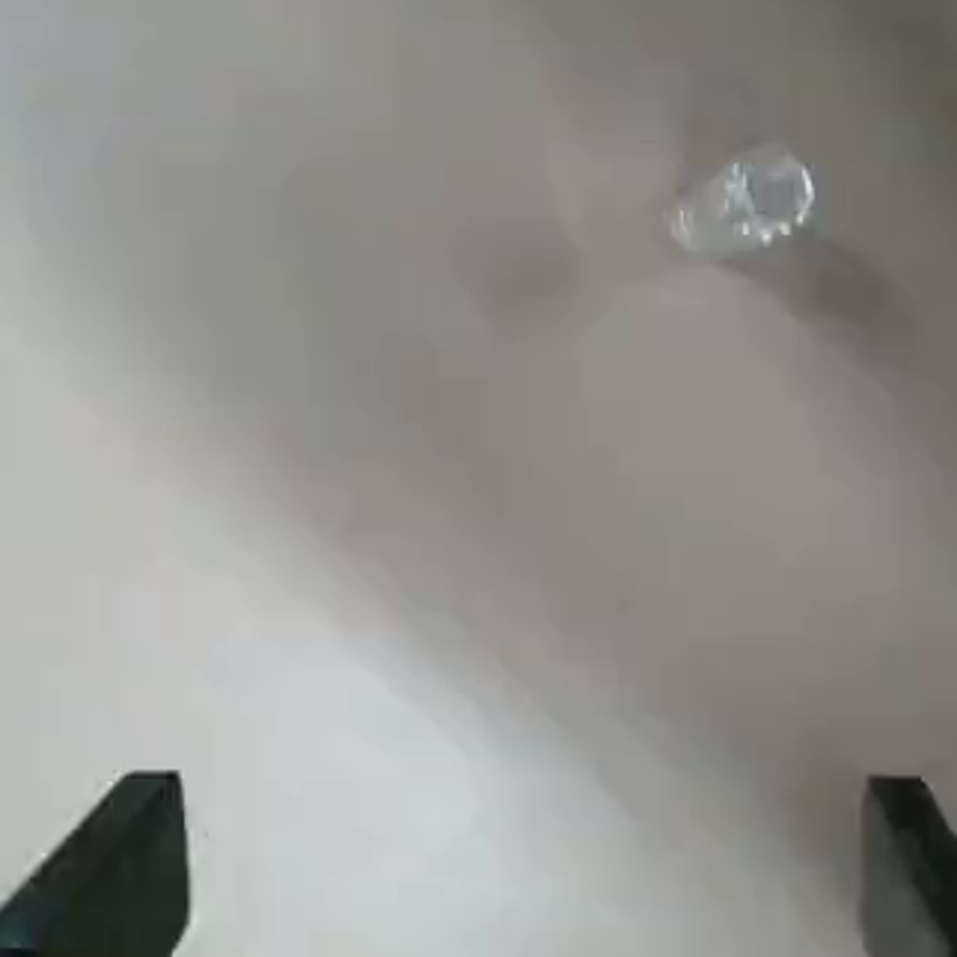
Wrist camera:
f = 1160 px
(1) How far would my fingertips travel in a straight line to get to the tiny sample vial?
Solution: 283 millimetres
